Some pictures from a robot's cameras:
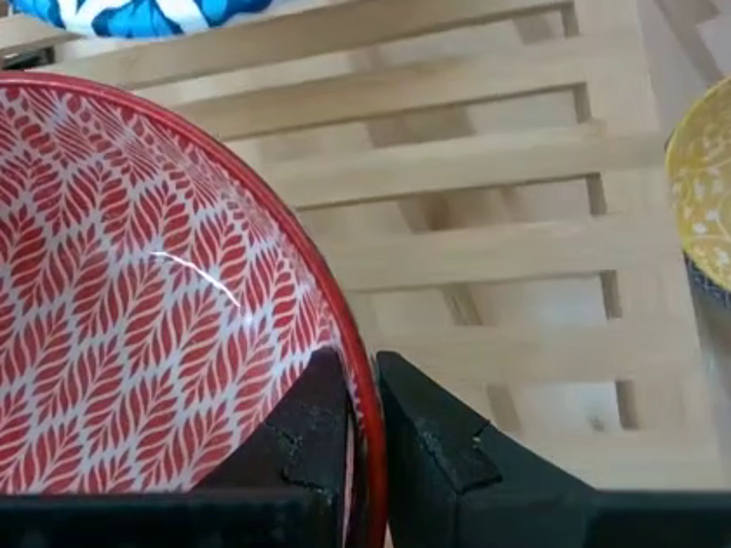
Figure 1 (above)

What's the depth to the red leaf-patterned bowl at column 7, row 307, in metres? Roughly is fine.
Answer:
0.13
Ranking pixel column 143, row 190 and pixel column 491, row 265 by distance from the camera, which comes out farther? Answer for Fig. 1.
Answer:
pixel column 491, row 265
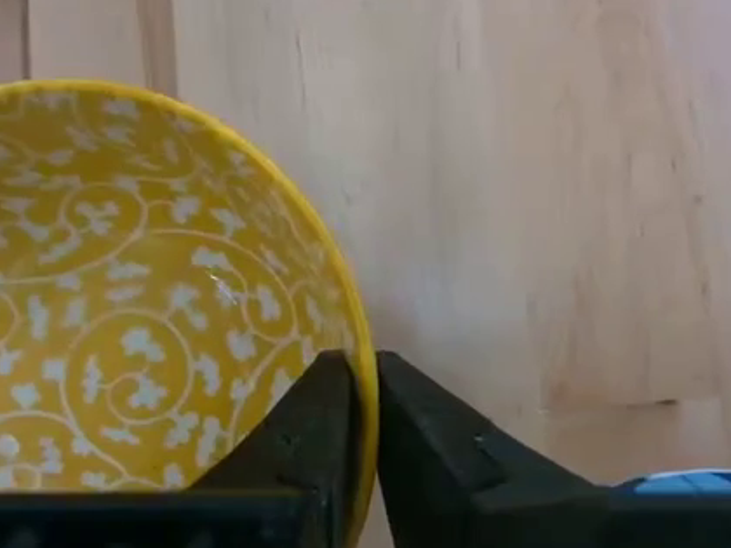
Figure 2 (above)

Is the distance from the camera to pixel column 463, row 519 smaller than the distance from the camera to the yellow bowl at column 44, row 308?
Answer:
yes
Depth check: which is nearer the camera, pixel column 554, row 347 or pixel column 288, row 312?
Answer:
pixel column 288, row 312
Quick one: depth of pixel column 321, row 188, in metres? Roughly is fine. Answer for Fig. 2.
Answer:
0.15
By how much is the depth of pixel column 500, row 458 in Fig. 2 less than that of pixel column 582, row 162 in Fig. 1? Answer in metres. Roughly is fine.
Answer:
0.09
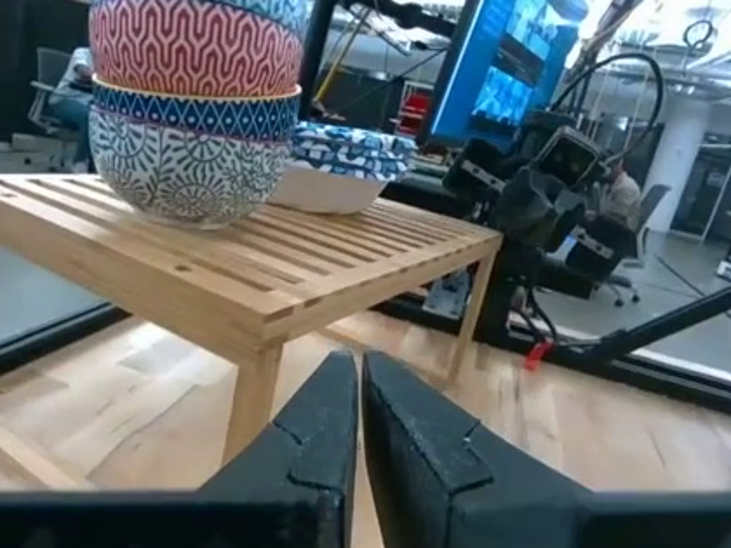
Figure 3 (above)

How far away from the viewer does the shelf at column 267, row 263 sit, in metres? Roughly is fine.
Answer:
0.29
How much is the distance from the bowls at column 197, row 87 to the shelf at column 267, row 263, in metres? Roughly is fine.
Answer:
0.09
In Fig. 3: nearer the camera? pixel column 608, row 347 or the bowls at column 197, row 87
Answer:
bowls at column 197, row 87
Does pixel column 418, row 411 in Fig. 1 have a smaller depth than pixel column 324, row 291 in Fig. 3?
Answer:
yes
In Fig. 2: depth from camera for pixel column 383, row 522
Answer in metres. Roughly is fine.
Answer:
0.14
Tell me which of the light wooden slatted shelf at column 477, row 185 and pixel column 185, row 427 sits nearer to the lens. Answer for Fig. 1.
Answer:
pixel column 185, row 427
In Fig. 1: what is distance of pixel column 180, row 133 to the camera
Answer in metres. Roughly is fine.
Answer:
0.10
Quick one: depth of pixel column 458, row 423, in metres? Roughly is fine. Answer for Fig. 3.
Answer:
0.08
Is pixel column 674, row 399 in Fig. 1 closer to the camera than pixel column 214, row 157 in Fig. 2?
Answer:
no
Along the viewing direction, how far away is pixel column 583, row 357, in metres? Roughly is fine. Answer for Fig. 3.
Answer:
0.74
